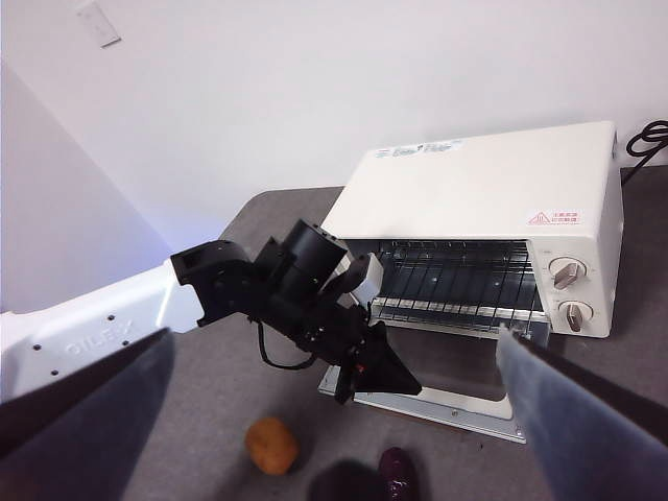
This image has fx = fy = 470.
Measured from the camera, the point at <389, 477> is 8.8 cm away.
The point at <64, 254> sits deeper in the scene than the point at <104, 27>, by 37.3 cm.
The point at <406, 123> appears at a camera distance of 92.9 cm.
Of the point at <165, 66> and the point at <568, 405>, the one in front from the camera's view is the point at <568, 405>.
The point at <389, 477> and the point at <436, 276> are 66.8 cm apart.
The real-world distance between the point at <406, 123> and the point at <64, 254> is approximately 114.9 cm.
The point at <436, 276> sits 74.1 cm from the camera.
